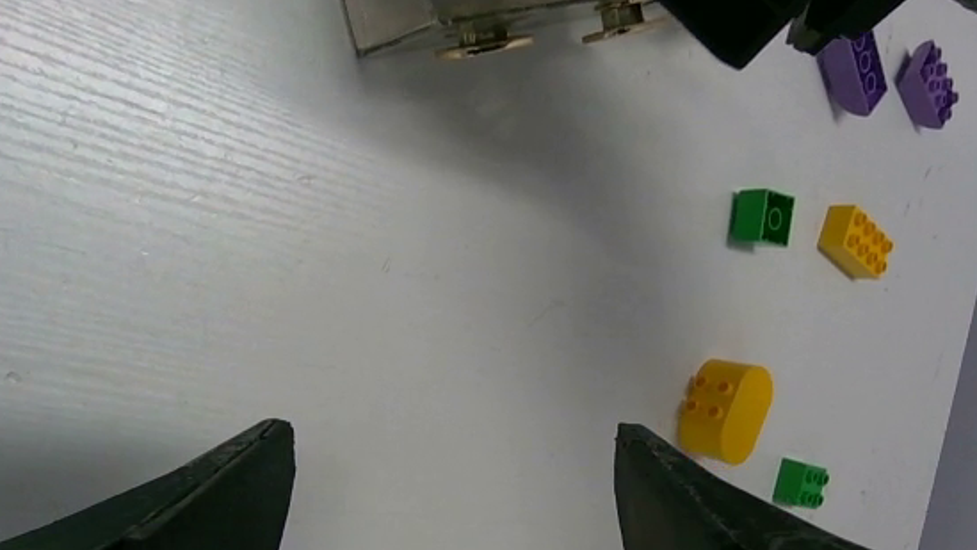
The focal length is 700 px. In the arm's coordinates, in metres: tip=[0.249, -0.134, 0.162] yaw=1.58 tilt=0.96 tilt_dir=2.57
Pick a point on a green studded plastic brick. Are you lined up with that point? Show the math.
Green studded plastic brick: pixel (764, 210)
Spot straight below the gripper: (221, 362)
Gap right in the image ≈ 0.314 m
Gap up in the image ≈ 0.070 m
Image right, in the arm's axes = (cos(yaw), sin(yaw)) = (cos(1.58), sin(1.58)) = (-0.009, 1.000)
Image up, in the arm's axes = (-sin(yaw), cos(yaw)) = (-1.000, -0.009)
Move = gap right * image right + gap up * image up = 0.314 * (-0.009, 1.000) + 0.070 * (-1.000, -0.009) = (-0.073, 0.313) m
Target = tip + move = (0.249, -0.134) + (-0.073, 0.313) = (0.176, 0.179) m
Length of the move = sqrt((-0.073)^2 + 0.313^2) = 0.321 m
Lined up (within 0.02 m)? 0.321 >= 0.02, so no
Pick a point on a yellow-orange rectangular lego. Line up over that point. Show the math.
Yellow-orange rectangular lego: pixel (851, 241)
Spot straight below the gripper: (221, 362)
Gap right in the image ≈ 0.427 m
Gap up in the image ≈ 0.056 m
Image right, in the arm's axes = (cos(yaw), sin(yaw)) = (cos(1.58), sin(1.58)) = (-0.009, 1.000)
Image up, in the arm's axes = (-sin(yaw), cos(yaw)) = (-1.000, -0.009)
Move = gap right * image right + gap up * image up = 0.427 * (-0.009, 1.000) + 0.056 * (-1.000, -0.009) = (-0.060, 0.426) m
Target = tip + move = (0.249, -0.134) + (-0.060, 0.426) = (0.189, 0.292) m
Length of the move = sqrt((-0.060)^2 + 0.426^2) = 0.430 m
Lined up before the move (within 0.02 m)? 0.430 >= 0.02, so no
